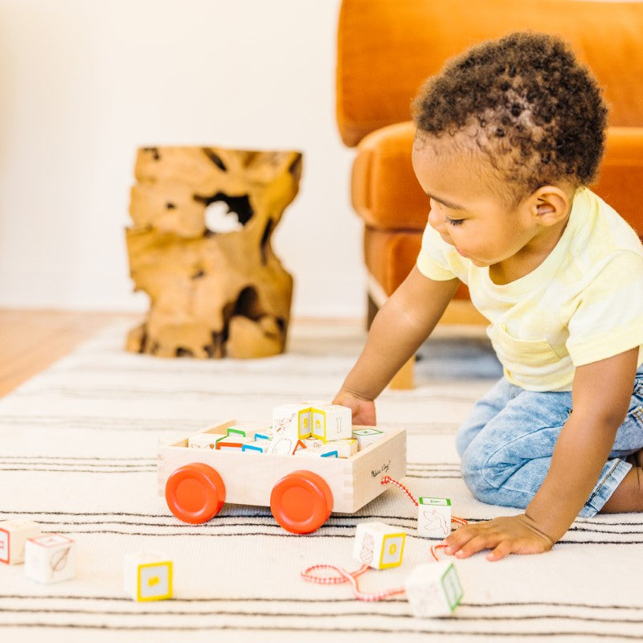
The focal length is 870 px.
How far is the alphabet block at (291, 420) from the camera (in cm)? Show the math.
Opposite edges: (271, 422), (310, 422)
Real span ~ 4.4 cm
Apparent span = 310 - 271 = 39 px
Depth = focal length * real span / apparent span = 870 * 4.4 / 39 = 98.2 cm
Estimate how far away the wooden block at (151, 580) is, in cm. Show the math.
Opposite edges: (123, 577), (173, 577)
Real span ~ 4.1 cm
Apparent span = 173 - 123 = 50 px
Depth = focal length * real span / apparent span = 870 * 4.1 / 50 = 71.3 cm
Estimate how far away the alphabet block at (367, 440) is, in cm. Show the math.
Opposite edges: (352, 433), (383, 433)
Real span ~ 3.6 cm
Apparent span = 383 - 352 = 31 px
Depth = focal length * real span / apparent span = 870 * 3.6 / 31 = 101.0 cm
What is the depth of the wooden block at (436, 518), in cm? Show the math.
Opposite edges: (434, 498), (434, 539)
Real span ~ 4.2 cm
Apparent span = 539 - 498 = 41 px
Depth = focal length * real span / apparent span = 870 * 4.2 / 41 = 89.1 cm
